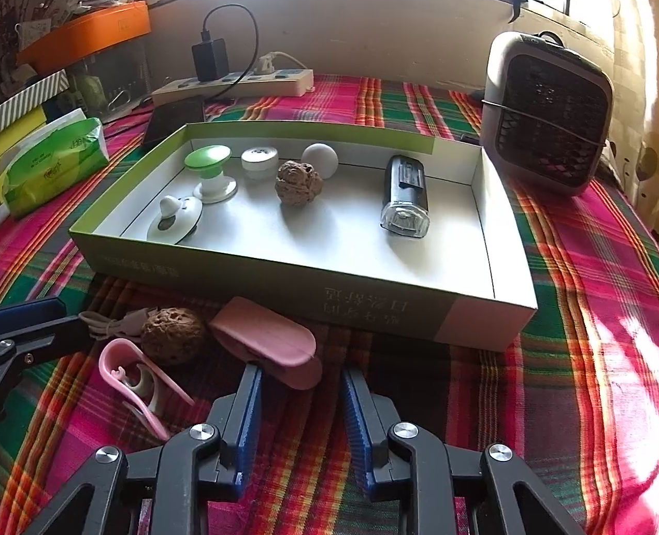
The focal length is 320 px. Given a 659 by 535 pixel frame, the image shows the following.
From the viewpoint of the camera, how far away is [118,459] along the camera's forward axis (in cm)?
5.5

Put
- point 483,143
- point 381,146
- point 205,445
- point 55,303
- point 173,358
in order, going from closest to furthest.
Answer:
1. point 205,445
2. point 173,358
3. point 55,303
4. point 381,146
5. point 483,143

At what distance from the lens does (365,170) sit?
23.4cm

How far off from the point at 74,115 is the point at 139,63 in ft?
1.147

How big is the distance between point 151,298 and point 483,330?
0.164m

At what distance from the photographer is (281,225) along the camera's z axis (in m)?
0.190

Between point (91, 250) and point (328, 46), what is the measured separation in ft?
1.693

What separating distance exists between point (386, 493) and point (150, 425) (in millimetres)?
88

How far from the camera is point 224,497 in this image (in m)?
0.058

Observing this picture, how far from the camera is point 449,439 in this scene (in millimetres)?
107

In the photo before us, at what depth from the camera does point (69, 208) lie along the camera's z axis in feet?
0.736

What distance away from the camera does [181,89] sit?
394mm

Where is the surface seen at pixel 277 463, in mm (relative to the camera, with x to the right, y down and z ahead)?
(-18, 73, 101)

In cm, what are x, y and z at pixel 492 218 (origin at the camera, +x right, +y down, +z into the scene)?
(10.0, -3.1, 17.5)

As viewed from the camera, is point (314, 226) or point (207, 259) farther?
point (314, 226)

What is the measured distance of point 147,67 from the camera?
1.594ft

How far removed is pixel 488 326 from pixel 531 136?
191 mm

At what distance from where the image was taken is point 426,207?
0.176m

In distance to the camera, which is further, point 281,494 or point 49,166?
point 49,166

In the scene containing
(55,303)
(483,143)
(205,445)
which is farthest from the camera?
(483,143)

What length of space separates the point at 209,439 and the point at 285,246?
0.123m

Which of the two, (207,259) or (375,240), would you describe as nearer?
(207,259)

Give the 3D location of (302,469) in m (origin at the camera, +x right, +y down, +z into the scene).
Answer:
(-0.009, 0.074, 0.100)
